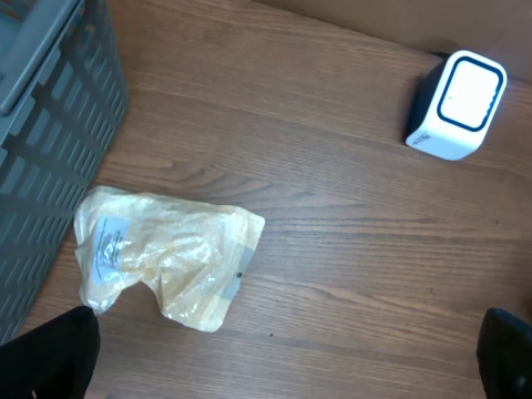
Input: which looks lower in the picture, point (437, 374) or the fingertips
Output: point (437, 374)
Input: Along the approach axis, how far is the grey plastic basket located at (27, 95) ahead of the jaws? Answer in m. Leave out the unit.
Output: 0.126
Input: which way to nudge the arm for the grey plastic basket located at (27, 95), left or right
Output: left
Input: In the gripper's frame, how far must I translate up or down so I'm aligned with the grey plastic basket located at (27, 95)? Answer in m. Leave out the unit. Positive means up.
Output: 0.039
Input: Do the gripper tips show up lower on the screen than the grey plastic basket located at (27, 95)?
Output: yes
